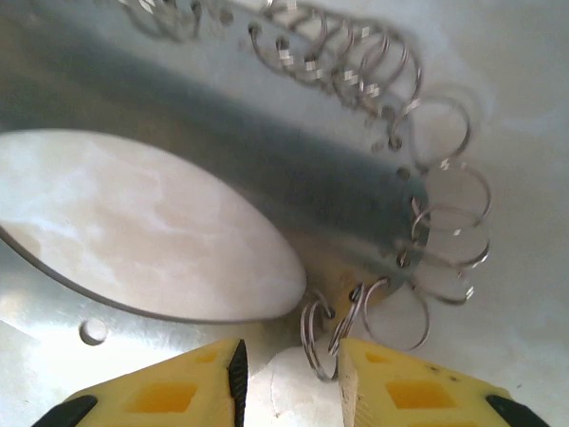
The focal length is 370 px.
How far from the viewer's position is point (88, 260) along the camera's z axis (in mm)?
119

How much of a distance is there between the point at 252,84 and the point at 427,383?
0.310 feet

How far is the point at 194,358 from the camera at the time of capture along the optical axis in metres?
0.079

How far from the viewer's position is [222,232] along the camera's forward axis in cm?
11.8

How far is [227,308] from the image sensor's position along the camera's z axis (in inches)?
4.68

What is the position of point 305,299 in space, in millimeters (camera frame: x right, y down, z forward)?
(7, 27, 118)

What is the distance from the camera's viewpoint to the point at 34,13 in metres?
0.118

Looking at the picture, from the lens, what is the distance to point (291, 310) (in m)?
0.119

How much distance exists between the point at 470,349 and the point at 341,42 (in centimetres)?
10.6

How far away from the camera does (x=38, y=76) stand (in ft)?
0.387

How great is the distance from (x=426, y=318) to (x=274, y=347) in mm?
49

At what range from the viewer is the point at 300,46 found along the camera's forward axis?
117 millimetres

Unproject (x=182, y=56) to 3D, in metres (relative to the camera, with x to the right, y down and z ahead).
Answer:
(-0.032, -0.049, 0.118)

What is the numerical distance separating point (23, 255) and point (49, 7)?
79 millimetres

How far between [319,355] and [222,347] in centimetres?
4.5

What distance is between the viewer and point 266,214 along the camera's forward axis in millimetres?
118

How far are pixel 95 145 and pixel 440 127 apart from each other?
11.0 cm

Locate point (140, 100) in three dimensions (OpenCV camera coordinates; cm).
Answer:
(-4.5, -3.6, 11.8)
